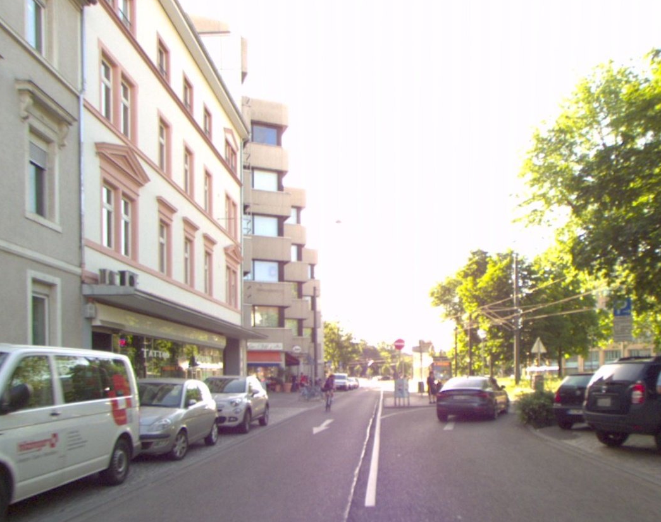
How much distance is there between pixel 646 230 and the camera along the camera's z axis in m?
10.8

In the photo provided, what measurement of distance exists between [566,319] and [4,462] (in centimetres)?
5167

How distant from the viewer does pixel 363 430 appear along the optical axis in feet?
52.9

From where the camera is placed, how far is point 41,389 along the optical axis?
21.4 ft

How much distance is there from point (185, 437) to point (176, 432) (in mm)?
535

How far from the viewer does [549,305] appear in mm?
52797

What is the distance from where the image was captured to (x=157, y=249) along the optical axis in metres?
21.8

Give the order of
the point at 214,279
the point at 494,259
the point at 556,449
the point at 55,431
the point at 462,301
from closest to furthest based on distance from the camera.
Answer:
the point at 55,431 < the point at 556,449 < the point at 214,279 < the point at 494,259 < the point at 462,301

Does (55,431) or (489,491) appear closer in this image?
(55,431)

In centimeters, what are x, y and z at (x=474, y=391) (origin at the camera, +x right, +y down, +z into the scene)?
(427, 385, 1642)

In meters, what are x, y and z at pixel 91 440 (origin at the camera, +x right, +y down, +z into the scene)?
(-3.06, 2.30, 7.28)

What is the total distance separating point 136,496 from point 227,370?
81.9ft

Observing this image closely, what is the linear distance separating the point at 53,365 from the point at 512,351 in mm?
49175

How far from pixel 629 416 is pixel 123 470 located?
7.94m

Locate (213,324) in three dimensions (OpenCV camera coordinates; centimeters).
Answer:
(-467, 264, 2349)

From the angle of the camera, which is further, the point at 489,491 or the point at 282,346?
the point at 282,346

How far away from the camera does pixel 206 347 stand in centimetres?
2604

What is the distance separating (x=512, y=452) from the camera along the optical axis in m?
10.7

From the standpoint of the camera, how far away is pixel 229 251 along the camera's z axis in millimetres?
30739

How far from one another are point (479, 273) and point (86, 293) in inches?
2063

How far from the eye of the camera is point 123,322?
18.0 m

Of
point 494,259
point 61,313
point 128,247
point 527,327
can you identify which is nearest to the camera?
point 61,313

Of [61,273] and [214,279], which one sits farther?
[214,279]
